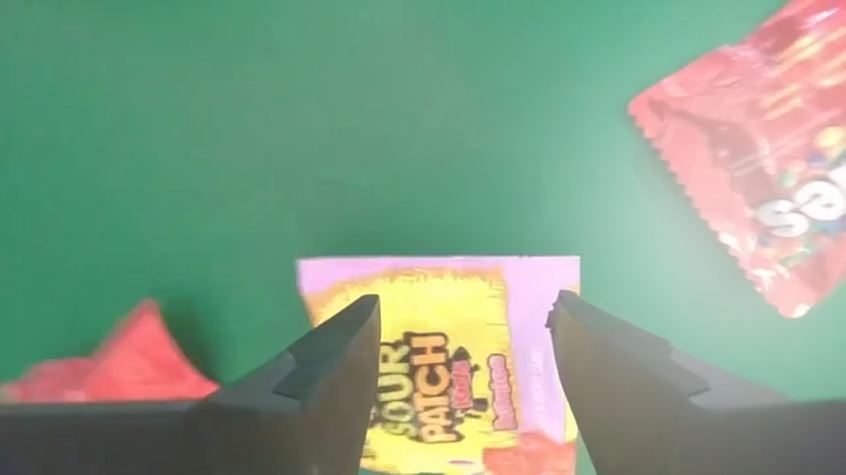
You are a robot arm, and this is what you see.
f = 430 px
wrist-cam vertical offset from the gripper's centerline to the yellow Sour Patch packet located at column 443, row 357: 0.9 inches down
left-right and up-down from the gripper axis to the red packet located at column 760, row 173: 3.1 inches right, 1.2 inches up
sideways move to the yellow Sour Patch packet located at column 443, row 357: 0.3 inches left
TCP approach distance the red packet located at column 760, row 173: 0.7 inches
